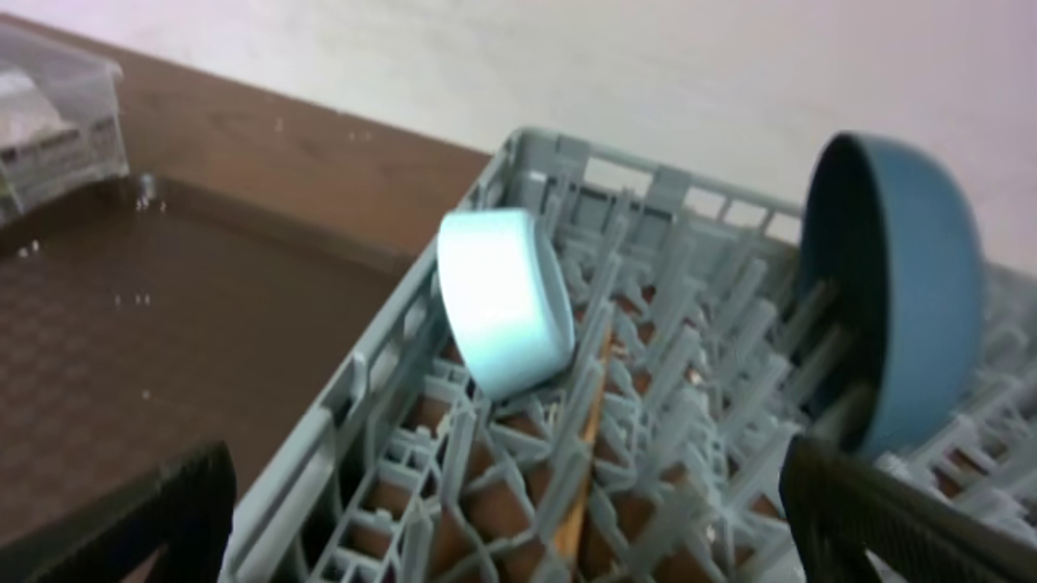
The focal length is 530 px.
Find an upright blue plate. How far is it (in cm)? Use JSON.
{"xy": [891, 284], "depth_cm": 24.1}
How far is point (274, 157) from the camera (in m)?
0.543
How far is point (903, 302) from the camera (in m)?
0.241
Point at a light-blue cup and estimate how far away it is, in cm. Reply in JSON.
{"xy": [506, 300], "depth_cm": 27.1}
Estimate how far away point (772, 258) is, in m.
0.460
